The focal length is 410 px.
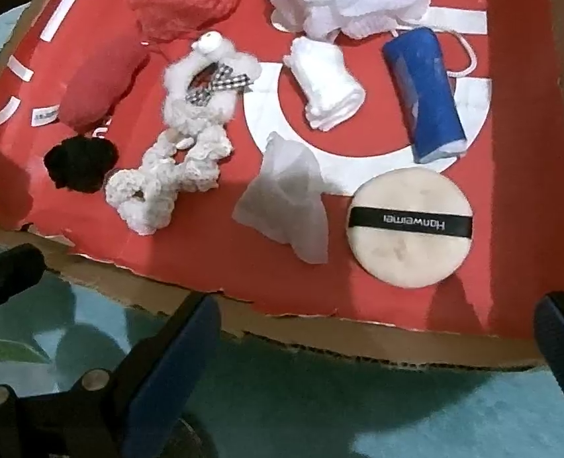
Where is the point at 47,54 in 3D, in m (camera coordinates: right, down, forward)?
(-0.192, -0.124, 0.259)

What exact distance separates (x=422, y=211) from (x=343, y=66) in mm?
84

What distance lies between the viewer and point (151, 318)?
205 mm

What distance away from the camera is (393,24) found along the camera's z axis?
0.655 ft

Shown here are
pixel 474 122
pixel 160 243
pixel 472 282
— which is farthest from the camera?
pixel 160 243

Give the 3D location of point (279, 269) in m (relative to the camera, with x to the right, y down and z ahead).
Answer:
(-0.002, 0.019, 0.186)

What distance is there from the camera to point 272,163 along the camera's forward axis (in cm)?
17.8

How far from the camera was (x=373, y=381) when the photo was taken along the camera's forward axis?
16.5 cm

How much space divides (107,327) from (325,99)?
0.170 m

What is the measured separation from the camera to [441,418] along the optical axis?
15.1 centimetres

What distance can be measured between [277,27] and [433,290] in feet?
0.592

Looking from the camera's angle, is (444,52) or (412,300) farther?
(444,52)

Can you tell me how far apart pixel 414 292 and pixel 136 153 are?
0.174 metres

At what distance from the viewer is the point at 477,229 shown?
0.539 feet

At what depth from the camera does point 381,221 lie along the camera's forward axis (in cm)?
16.7

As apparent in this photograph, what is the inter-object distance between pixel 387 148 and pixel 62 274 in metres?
0.171

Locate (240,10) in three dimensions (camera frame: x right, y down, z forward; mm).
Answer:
(-34, -145, 247)

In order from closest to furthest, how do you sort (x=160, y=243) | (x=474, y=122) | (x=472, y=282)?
(x=472, y=282) → (x=474, y=122) → (x=160, y=243)

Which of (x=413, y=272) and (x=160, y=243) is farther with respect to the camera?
(x=160, y=243)

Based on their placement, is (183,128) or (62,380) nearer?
(183,128)

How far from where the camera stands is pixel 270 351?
0.182 m

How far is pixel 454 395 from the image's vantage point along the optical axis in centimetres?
15.2

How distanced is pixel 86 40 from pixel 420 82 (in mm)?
253
